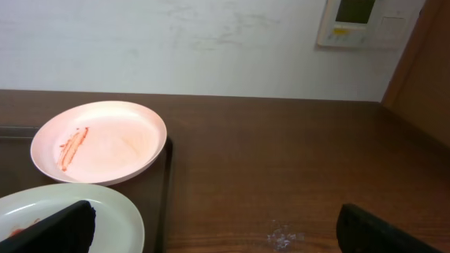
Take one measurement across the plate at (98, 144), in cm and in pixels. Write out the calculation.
Real size ≈ 18.4 cm
Edge pixels: (31, 143), (164, 143)
Apparent size = 164 − 31 = 133 px
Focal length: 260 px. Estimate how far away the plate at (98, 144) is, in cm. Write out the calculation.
Depth = focal length × real size ÷ apparent size = 260 × 18.4 ÷ 133 = 36.0 cm
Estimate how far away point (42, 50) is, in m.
0.539
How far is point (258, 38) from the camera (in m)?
0.576
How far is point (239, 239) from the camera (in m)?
0.283
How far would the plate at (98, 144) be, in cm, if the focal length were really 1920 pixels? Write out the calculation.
Depth = focal length × real size ÷ apparent size = 1920 × 18.4 ÷ 133 = 265.6 cm
